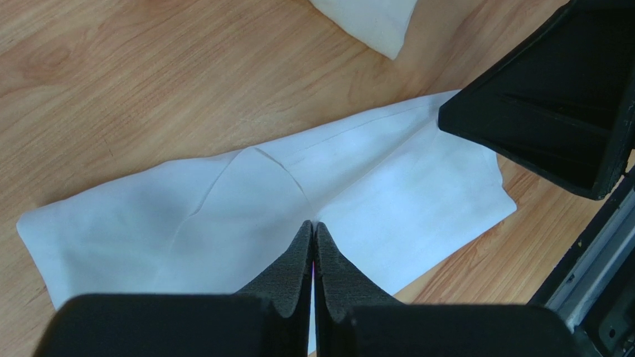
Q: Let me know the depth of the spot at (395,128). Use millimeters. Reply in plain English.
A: Along the camera's viewing axis, the spot at (395,128) is 186 mm out.
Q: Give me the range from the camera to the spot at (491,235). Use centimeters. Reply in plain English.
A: The depth of the spot at (491,235) is 21.8 cm.
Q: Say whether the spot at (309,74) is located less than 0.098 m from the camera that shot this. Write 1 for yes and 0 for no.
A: 0
